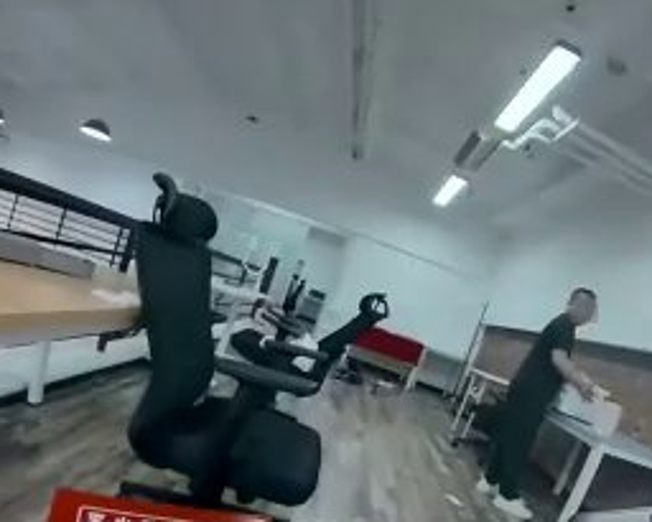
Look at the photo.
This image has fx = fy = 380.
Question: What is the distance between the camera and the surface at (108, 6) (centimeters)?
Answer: 401

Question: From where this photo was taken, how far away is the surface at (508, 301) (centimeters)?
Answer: 509

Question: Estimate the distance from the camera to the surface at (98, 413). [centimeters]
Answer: 168

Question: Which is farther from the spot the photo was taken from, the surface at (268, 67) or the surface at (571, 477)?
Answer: surface at (268, 67)

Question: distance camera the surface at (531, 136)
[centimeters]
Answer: 290

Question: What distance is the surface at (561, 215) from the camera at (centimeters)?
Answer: 441

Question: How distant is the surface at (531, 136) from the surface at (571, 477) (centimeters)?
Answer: 286

